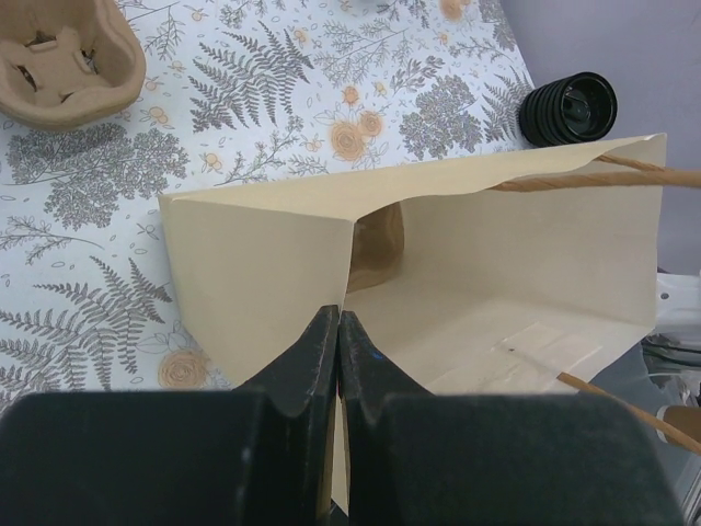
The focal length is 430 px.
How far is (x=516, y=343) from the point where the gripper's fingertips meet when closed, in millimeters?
172

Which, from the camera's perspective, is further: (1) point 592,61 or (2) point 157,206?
(1) point 592,61

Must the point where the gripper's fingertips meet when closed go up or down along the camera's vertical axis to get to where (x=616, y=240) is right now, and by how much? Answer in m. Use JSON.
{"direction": "up", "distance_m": 0.034}

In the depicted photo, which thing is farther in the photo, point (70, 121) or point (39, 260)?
point (39, 260)

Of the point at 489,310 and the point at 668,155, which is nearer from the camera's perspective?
the point at 489,310

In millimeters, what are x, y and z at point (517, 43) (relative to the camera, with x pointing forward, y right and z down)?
(692, 286, -364)

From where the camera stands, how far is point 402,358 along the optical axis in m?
0.281

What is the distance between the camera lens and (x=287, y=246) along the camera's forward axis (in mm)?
163

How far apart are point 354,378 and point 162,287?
0.320 metres

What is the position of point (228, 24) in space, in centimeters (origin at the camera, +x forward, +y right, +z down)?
(42.1, -11.2, -23.9)

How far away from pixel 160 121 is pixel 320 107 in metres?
0.167

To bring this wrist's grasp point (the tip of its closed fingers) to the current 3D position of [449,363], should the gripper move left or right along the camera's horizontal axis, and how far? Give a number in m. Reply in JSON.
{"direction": "right", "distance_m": 0.068}

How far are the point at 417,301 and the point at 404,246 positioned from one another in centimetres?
7.3

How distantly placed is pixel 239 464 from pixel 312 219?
0.386 feet

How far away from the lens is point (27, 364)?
31.3cm

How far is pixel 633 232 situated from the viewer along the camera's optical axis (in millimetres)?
254

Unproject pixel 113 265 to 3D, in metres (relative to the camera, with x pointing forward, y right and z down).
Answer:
(0.348, -0.186, -0.001)

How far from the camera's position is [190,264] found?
0.283m

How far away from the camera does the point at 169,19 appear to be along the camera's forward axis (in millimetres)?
393

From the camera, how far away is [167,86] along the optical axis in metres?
0.385

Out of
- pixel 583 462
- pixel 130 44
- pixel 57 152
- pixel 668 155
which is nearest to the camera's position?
pixel 583 462

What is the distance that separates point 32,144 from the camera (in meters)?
0.329

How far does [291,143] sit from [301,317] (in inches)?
12.28

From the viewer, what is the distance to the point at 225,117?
0.409 meters

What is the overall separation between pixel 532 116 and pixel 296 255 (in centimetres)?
56.3

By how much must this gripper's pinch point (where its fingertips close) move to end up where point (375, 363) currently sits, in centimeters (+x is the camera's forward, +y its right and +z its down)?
(-5.6, 0.9, 0.3)

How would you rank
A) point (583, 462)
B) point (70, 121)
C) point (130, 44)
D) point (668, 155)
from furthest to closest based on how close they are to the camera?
1. point (668, 155)
2. point (130, 44)
3. point (70, 121)
4. point (583, 462)
